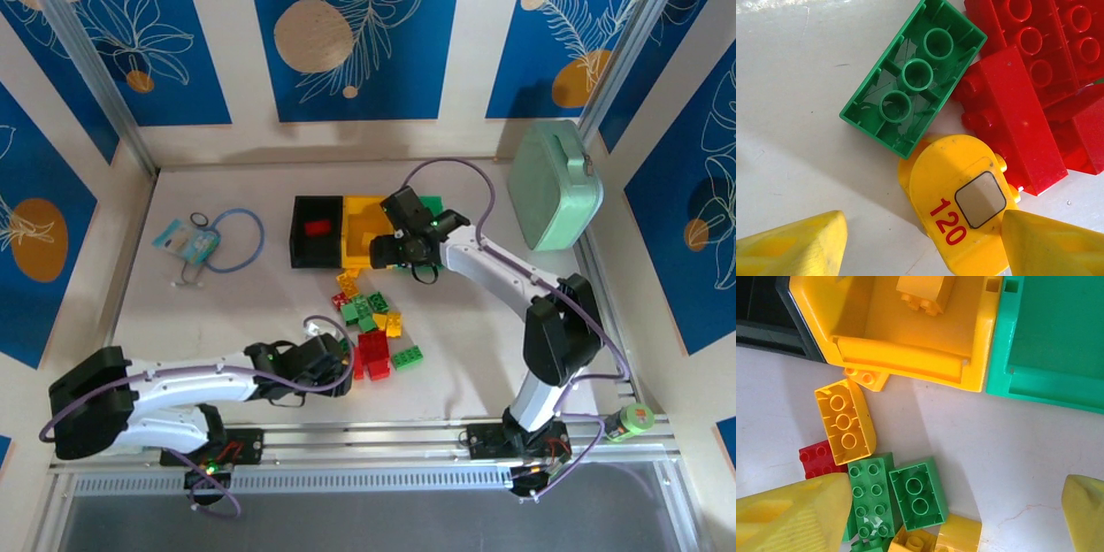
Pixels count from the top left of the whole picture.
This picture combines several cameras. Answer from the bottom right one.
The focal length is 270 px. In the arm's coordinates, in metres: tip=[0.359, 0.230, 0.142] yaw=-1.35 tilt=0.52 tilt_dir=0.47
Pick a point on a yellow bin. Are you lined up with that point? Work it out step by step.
Yellow bin: pixel (872, 309)
Going straight down, the gripper lands at: (978, 437)
Gap right in the picture ≈ -0.089 m
Gap up in the picture ≈ 0.107 m
Picture right, in the arm's axes = (cos(yaw), sin(yaw)) = (cos(-1.35), sin(-1.35)) = (0.219, -0.976)
Picture up, in the arm's axes = (-sin(yaw), cos(yaw)) = (0.976, 0.219)
Move = gap right × picture right + gap up × picture up = -0.089 × (0.219, -0.976) + 0.107 × (0.976, 0.219) = (0.085, 0.110) m
Target = tip + move = (0.359, 0.230) + (0.085, 0.110) = (0.444, 0.340) m
Length of the move = √(0.085² + 0.110²) = 0.139 m
Lined up (within 0.02 m)? 0.139 ≥ 0.02, so no
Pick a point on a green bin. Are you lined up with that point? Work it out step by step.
Green bin: pixel (1078, 309)
Going straight down, the gripper lands at: (978, 437)
Gap right in the picture ≈ 0.078 m
Gap up in the picture ≈ 0.100 m
Picture right, in the arm's axes = (cos(yaw), sin(yaw)) = (cos(-1.35), sin(-1.35)) = (0.219, -0.976)
Picture up, in the arm's axes = (-sin(yaw), cos(yaw)) = (0.976, 0.219)
Move = gap right × picture right + gap up × picture up = 0.078 × (0.219, -0.976) + 0.100 × (0.976, 0.219) = (0.115, -0.054) m
Target = tip + move = (0.359, 0.230) + (0.115, -0.054) = (0.474, 0.176) m
Length of the move = √(0.115² + (-0.054)²) = 0.127 m
Lined up (within 0.02 m)? 0.127 ≥ 0.02, so no
